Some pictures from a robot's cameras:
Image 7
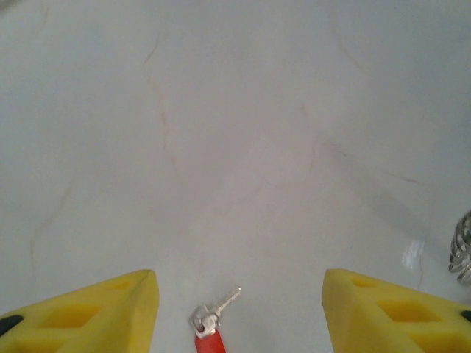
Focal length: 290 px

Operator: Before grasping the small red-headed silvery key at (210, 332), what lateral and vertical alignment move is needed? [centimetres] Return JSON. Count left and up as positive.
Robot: {"left_cm": 2.4, "up_cm": -15.2}
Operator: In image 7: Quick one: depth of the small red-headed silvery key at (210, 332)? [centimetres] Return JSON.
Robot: {"value_cm": 24.3}
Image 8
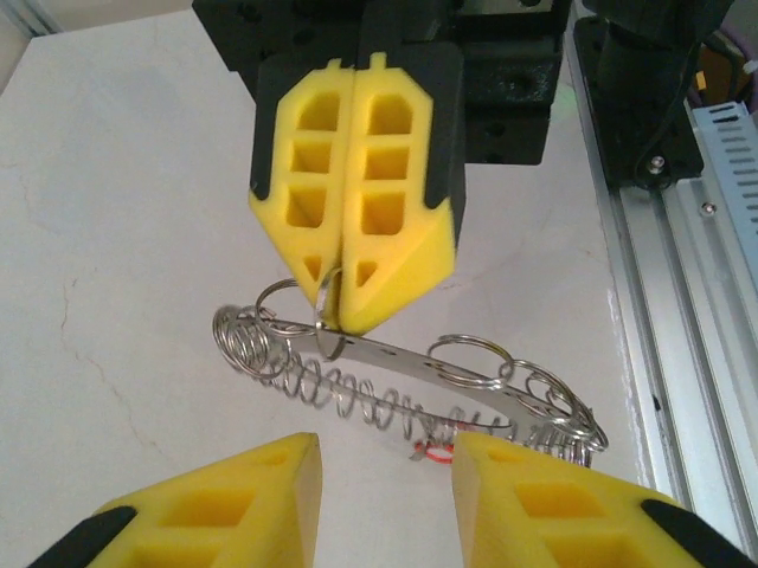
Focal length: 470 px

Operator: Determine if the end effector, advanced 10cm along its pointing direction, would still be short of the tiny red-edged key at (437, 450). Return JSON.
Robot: {"value": true}
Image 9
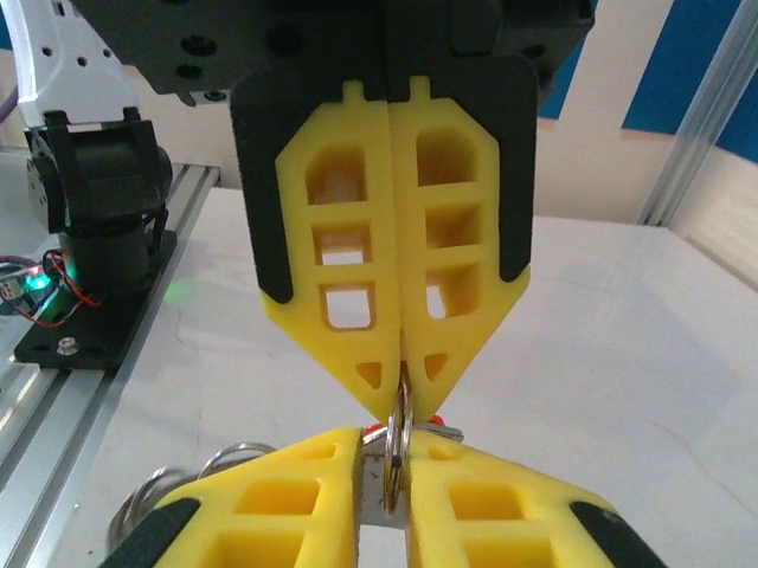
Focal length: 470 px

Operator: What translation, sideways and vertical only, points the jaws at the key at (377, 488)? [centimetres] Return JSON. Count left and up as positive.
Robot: {"left_cm": 0.1, "up_cm": -0.9}
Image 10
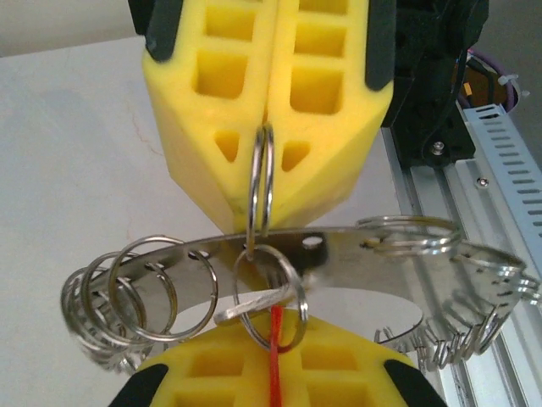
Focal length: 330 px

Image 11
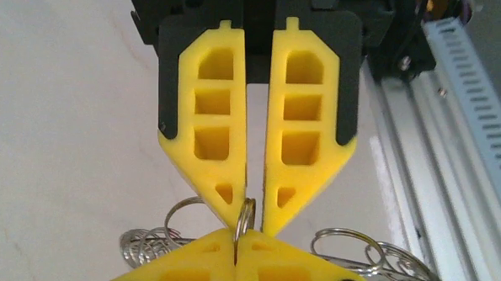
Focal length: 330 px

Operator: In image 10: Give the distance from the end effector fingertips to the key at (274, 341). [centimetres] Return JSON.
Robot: {"value_cm": 2.5}
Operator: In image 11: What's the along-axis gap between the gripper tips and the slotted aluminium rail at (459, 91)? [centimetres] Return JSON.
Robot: {"value_cm": 27.0}
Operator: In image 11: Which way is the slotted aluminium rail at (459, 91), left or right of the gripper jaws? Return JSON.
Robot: {"value": "right"}
